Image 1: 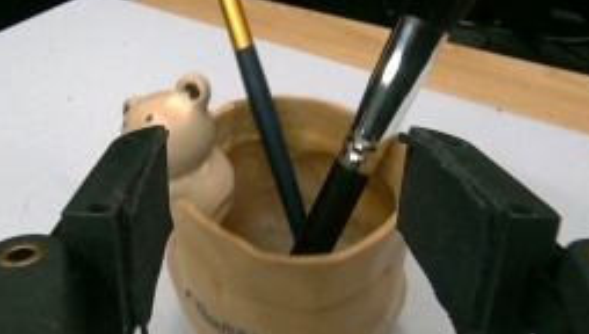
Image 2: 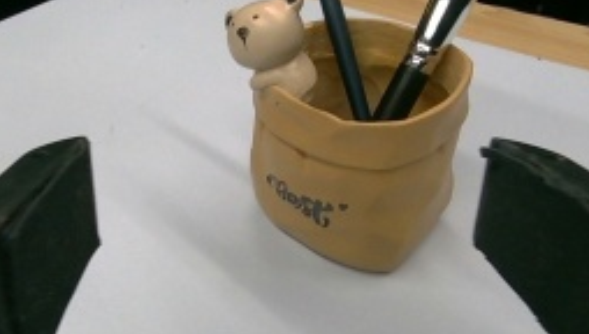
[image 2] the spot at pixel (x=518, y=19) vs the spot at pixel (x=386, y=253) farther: the spot at pixel (x=518, y=19)
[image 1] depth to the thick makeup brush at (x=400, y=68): 14 centimeters
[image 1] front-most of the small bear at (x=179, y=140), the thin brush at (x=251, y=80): the small bear
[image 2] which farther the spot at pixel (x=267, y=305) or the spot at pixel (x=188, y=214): the spot at pixel (x=188, y=214)
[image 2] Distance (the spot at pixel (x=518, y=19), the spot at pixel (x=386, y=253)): 29 centimeters
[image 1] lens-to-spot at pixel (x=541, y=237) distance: 7 centimeters
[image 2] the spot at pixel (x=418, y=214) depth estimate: 19 centimeters
